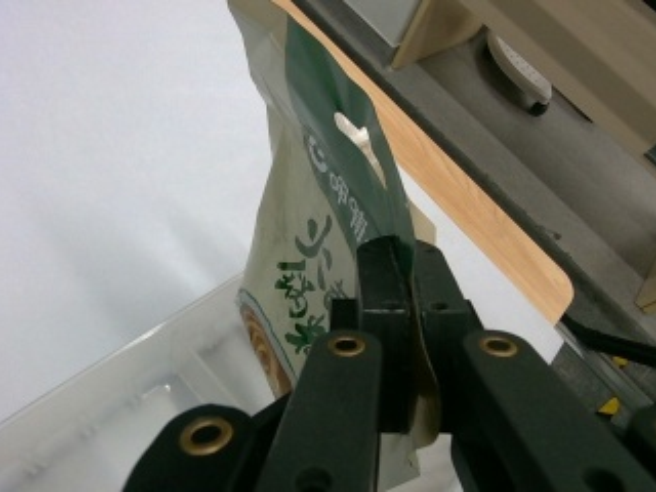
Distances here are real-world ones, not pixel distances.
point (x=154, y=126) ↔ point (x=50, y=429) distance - 22.1 cm
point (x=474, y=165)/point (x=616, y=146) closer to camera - point (x=474, y=165)
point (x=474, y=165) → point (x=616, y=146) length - 84.3 cm
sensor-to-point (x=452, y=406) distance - 7.6 cm
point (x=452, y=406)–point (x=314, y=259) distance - 8.0 cm
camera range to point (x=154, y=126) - 35.1 cm
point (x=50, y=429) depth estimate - 22.9 cm
